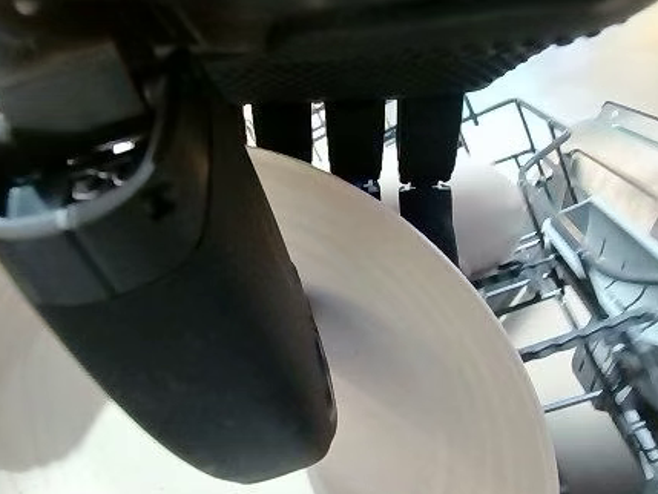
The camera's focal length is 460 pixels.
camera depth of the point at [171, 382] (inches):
2.5
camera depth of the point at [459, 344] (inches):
4.0
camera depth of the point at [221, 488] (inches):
6.0
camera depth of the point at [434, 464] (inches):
4.7
